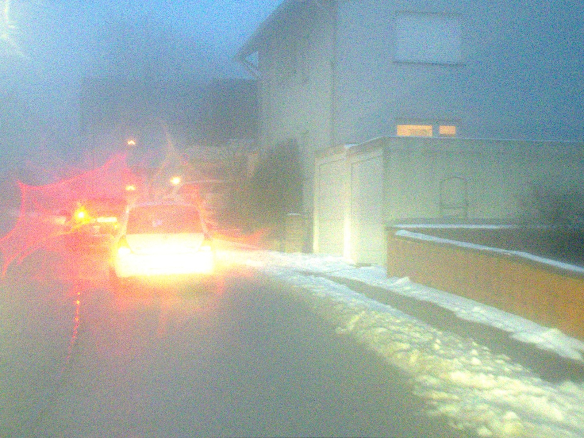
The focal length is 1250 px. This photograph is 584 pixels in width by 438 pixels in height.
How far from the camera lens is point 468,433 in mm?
8040

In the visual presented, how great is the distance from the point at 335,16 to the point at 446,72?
10.9 ft

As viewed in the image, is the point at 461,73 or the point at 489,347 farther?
the point at 461,73

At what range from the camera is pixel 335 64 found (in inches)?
1293

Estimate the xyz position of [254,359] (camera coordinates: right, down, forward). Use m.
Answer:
(-0.35, 1.30, 11.63)

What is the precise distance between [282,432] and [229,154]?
40.9 m

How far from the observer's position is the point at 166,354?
12.1 m

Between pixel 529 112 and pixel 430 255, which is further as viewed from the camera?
pixel 529 112

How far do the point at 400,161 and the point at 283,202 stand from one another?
342 inches

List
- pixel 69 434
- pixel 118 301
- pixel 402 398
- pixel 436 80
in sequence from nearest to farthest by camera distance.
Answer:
pixel 69 434
pixel 402 398
pixel 118 301
pixel 436 80

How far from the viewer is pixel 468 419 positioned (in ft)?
27.7

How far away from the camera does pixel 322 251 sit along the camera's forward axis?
93.8 feet

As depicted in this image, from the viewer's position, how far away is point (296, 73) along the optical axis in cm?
3747

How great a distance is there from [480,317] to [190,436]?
7070 mm

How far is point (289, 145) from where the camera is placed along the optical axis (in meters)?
39.4

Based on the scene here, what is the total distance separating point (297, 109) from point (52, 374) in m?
28.4

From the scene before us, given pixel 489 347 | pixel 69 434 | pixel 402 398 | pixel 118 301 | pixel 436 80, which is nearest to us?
pixel 69 434

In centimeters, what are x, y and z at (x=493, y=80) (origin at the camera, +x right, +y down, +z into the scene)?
(517, -353, 3204)

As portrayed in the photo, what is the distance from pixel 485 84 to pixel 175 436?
25074mm

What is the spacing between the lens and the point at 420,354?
36.3 ft

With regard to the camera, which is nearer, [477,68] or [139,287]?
[139,287]

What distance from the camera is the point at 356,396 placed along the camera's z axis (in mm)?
9436

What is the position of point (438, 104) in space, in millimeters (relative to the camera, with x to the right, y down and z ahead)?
(3722, -2889, 31802)
